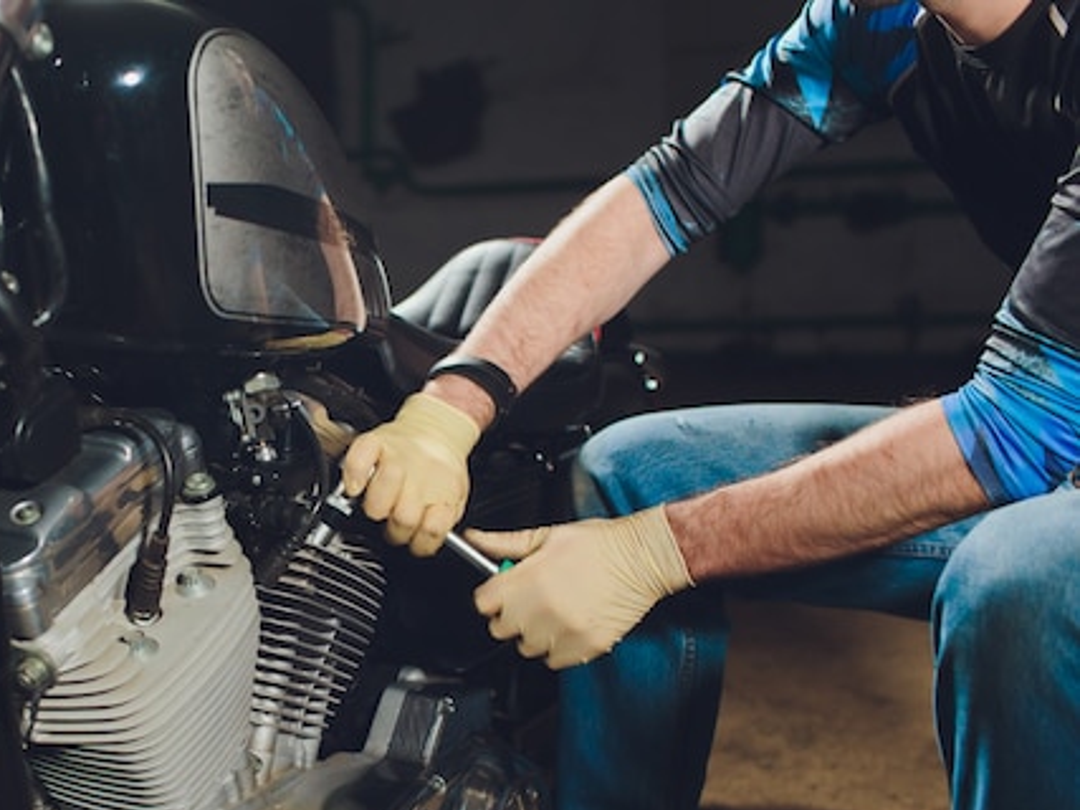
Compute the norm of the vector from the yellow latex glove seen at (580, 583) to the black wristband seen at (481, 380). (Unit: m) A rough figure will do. 0.2
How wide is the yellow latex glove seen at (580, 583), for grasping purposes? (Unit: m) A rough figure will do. 0.1
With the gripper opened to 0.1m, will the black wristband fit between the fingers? yes
